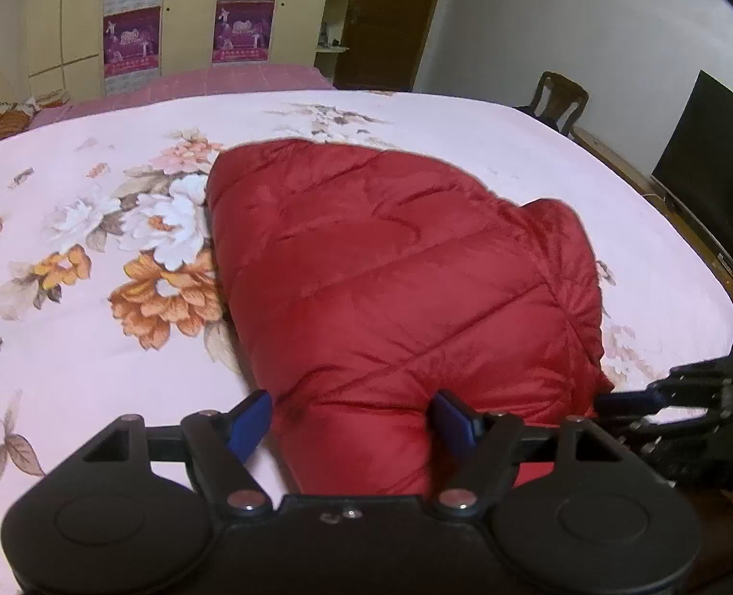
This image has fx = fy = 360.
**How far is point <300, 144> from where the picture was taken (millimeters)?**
Approximately 255 mm.

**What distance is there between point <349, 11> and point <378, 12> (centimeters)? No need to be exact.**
It's about 25 cm.

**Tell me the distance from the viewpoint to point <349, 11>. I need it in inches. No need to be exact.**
Looks like 89 in.

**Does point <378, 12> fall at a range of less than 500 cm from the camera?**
Yes

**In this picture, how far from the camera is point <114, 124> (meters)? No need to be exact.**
0.41 m, roughly.

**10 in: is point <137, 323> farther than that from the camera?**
No

